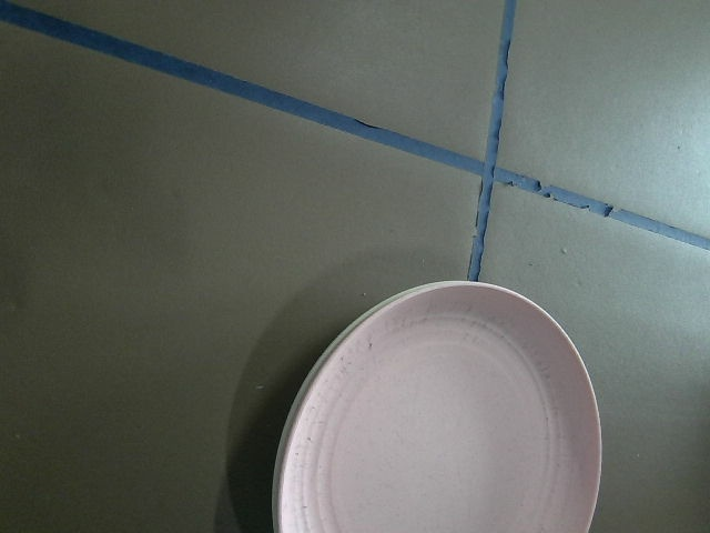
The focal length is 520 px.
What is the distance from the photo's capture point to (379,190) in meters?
0.327

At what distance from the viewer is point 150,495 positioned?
268mm

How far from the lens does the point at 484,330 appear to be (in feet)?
1.094

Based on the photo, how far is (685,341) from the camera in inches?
17.97

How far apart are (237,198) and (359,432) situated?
5.99 inches

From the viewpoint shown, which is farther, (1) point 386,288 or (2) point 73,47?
(1) point 386,288

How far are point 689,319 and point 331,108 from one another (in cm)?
37.4

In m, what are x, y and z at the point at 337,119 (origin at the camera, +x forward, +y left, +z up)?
(0.315, 0.011, 0.092)

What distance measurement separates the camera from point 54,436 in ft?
0.820

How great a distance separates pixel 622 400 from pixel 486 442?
0.155 meters

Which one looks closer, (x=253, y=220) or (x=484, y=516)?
(x=253, y=220)

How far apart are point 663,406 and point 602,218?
6.97 inches

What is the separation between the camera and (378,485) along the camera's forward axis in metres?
0.308

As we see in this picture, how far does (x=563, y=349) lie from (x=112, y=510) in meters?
0.283

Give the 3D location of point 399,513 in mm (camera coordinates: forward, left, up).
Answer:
(314, -27, -148)

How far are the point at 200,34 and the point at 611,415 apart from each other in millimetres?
405

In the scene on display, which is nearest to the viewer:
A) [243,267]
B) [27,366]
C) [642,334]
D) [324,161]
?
[27,366]

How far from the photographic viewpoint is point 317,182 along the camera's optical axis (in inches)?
12.15

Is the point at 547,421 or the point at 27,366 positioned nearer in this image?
the point at 27,366

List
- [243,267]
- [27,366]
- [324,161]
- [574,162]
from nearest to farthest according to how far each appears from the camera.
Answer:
[27,366] → [243,267] → [324,161] → [574,162]

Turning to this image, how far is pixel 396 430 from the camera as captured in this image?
0.313 m

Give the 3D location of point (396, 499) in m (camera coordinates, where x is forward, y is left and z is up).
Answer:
(0.313, -0.025, -0.139)

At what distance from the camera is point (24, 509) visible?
0.802 feet
